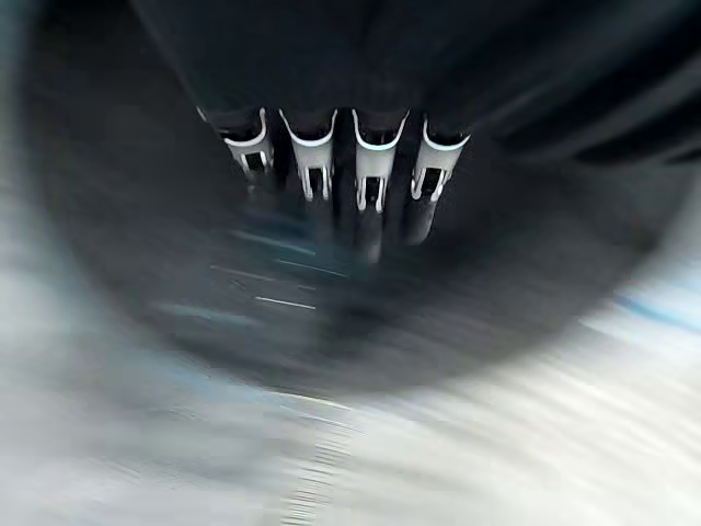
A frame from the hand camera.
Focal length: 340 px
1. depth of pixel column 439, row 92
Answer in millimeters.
72 mm.
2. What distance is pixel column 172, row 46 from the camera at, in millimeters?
61 mm.
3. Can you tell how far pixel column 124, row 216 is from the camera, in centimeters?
16.9 cm.
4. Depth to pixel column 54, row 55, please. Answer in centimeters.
11.8 cm.
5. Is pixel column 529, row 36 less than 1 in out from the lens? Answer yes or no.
No.
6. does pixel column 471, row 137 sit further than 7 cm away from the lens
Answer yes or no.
Yes.
